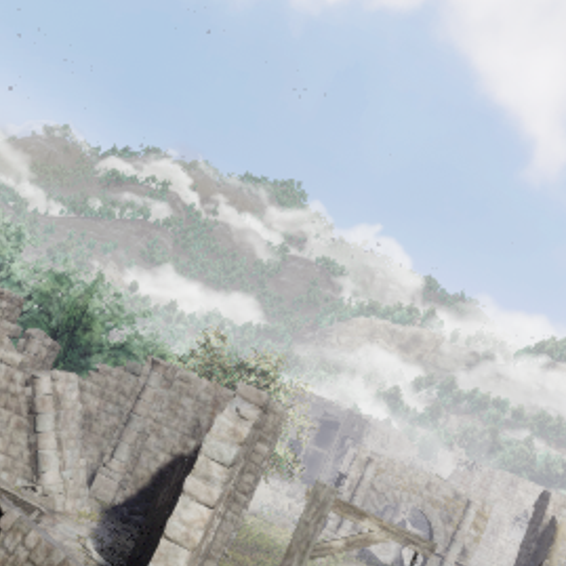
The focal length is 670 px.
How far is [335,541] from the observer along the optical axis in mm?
7992

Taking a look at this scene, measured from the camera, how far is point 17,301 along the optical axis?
74.6ft

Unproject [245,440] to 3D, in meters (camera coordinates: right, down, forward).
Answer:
(-0.91, 3.56, 14.79)

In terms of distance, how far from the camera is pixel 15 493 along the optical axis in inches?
686

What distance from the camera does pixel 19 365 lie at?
21707 millimetres

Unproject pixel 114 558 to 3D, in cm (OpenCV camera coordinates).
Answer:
(-477, 785, 1775)

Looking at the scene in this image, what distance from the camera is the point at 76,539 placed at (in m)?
17.8

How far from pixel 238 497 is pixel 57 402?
6709mm

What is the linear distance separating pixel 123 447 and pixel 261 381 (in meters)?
8.53

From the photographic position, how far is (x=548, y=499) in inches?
1170

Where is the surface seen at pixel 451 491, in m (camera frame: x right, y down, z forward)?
(9.01, 11.81, 38.76)

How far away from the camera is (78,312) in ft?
100

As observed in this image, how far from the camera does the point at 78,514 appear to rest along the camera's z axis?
20581 millimetres

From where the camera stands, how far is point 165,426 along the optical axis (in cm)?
2609
